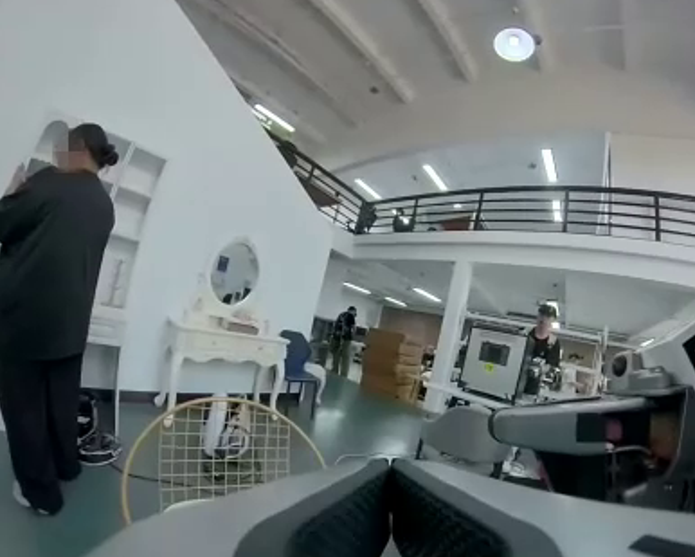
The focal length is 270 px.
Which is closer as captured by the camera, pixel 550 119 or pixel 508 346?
pixel 508 346

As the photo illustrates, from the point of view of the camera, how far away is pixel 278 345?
2.337 m

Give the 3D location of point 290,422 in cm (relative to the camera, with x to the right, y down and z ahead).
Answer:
(-18.9, 44.5, 77.7)

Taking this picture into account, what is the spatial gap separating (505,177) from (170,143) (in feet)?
22.077

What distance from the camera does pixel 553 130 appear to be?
3.507 m

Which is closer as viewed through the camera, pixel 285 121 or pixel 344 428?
pixel 344 428

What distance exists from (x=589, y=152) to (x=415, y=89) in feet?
12.294

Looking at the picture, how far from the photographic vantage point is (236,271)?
2.482 m

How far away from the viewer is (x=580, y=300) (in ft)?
11.559

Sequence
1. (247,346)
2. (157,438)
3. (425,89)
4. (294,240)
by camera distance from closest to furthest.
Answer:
(157,438), (247,346), (294,240), (425,89)

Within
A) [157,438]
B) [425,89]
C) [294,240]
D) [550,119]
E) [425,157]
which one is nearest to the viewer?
[157,438]

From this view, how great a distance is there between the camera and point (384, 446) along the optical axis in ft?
7.052

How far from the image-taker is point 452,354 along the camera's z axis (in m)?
3.448

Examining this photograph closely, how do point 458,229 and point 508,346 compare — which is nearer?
point 508,346

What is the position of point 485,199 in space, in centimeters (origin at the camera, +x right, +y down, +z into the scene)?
(223.5, -138.3, 415.8)

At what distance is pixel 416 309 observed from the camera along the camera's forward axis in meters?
7.645

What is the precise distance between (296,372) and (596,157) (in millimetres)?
6470

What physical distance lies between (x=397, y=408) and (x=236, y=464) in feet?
8.652

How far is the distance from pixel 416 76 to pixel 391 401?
6175 mm

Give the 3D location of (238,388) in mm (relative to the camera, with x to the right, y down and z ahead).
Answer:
(-1095, 1042, 2477)

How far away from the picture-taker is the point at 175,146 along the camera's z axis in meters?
2.030

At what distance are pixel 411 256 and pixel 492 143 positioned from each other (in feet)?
8.475

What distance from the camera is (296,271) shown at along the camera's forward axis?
2.931 metres
